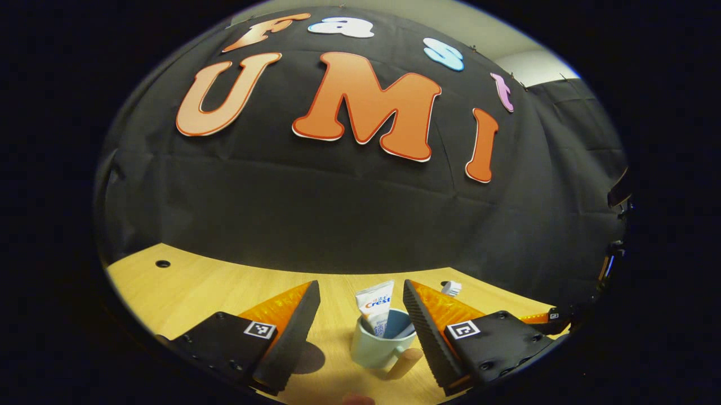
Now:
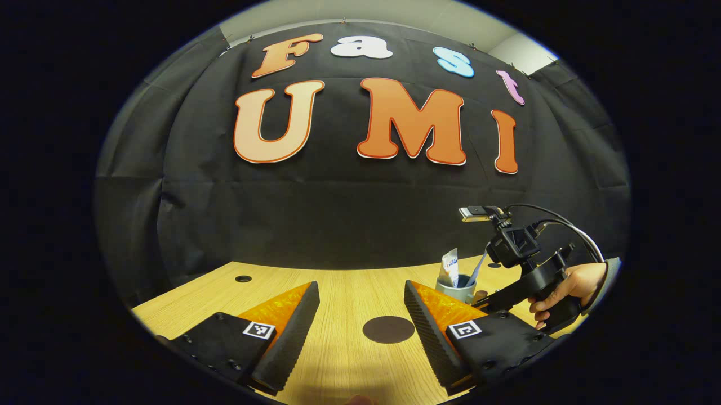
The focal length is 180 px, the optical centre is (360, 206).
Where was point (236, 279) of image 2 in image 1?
[157, 263]
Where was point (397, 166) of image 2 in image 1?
[342, 153]
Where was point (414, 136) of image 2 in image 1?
[368, 118]
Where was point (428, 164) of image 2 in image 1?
[381, 155]
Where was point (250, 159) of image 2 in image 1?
[184, 131]
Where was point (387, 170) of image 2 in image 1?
[329, 157]
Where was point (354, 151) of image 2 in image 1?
[289, 128]
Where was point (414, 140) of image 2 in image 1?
[367, 123]
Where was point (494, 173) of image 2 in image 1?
[462, 178]
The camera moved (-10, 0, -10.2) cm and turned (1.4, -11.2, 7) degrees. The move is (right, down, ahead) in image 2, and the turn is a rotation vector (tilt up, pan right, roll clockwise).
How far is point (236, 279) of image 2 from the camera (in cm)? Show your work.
Same point in image 1: (157, 263)
Lens distortion: too large to triangulate
Depth by eye ≈ 42.2 cm
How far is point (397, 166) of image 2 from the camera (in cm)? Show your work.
Same point in image 1: (342, 153)
Lens distortion: too large to triangulate
Depth by eye ≈ 51.8 cm
